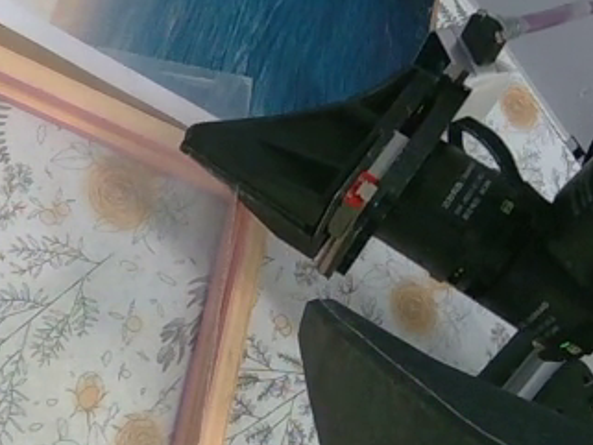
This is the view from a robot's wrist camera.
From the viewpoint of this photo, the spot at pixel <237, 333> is 0.454 m away.
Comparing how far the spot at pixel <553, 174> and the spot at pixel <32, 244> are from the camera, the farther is the spot at pixel <553, 174>.
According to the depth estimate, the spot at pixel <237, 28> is 0.536 m from the camera.
